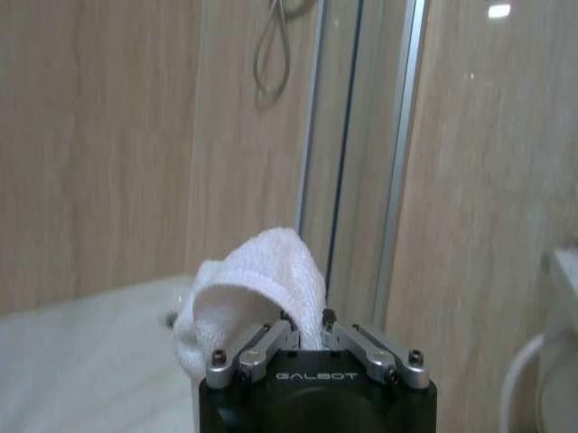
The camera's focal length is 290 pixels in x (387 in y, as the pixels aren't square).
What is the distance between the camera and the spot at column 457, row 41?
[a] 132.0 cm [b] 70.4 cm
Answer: b
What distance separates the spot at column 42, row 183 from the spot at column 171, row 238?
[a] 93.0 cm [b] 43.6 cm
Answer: b
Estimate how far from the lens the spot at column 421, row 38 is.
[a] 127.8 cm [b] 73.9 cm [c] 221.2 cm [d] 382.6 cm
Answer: b
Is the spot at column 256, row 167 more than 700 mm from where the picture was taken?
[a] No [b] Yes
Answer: b
